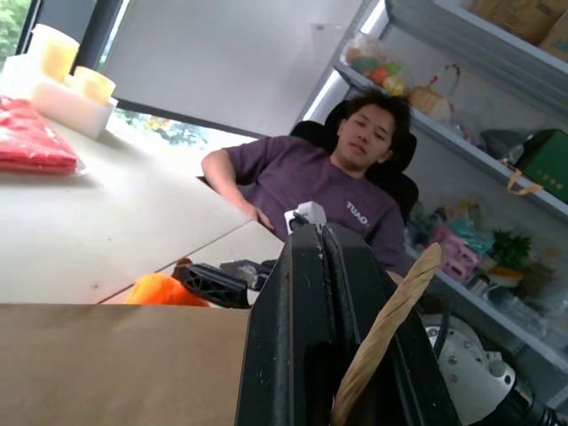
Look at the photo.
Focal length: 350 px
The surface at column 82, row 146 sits 53 cm from the camera.
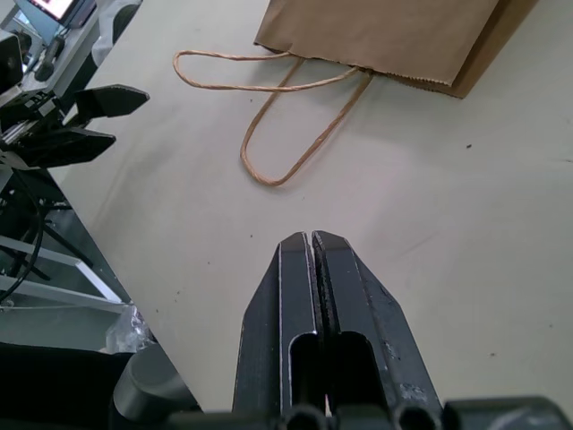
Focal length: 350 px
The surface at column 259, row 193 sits 24 cm from the camera.
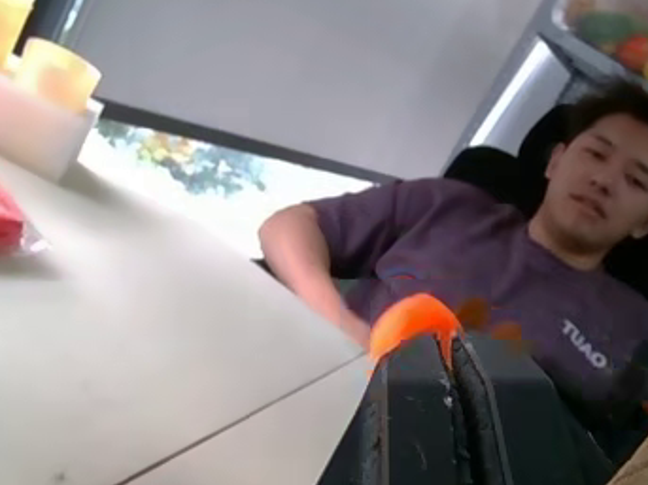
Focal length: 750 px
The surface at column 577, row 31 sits 147 cm from the camera.
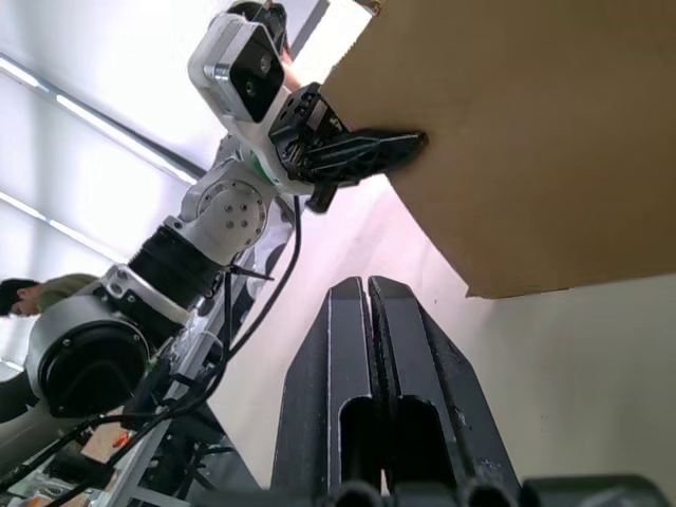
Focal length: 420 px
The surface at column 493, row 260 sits 22 cm from the camera.
